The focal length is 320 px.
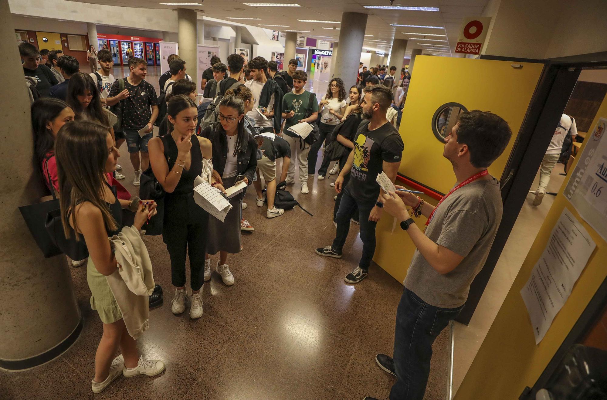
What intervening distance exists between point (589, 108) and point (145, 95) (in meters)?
11.6

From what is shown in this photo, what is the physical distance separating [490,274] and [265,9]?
997 centimetres

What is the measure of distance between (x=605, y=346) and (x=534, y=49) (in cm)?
257

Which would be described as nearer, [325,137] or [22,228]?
[22,228]

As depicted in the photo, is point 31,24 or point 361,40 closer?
point 361,40

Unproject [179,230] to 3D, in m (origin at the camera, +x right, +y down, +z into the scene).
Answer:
(-0.91, 0.22, 2.34)

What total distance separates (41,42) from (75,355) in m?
25.1

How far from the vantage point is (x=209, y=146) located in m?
2.45

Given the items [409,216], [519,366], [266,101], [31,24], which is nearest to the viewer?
[519,366]

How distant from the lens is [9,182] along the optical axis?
1.80m

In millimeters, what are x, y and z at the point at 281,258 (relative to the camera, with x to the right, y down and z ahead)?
(-250, 670, 3666)

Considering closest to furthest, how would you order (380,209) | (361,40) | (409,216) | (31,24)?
(409,216)
(380,209)
(361,40)
(31,24)

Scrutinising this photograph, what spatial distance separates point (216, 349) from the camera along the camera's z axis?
2.46m

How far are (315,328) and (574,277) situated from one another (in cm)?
209

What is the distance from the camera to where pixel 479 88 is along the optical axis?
247cm

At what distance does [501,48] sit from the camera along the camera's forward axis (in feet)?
8.48

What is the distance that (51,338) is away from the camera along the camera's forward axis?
7.27 ft

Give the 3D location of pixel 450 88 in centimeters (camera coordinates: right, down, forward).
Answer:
(123, -94, 267)

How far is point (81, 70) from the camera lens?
20.1 metres

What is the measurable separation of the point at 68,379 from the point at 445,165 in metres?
3.26

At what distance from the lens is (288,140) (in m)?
5.09

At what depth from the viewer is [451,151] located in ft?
5.33
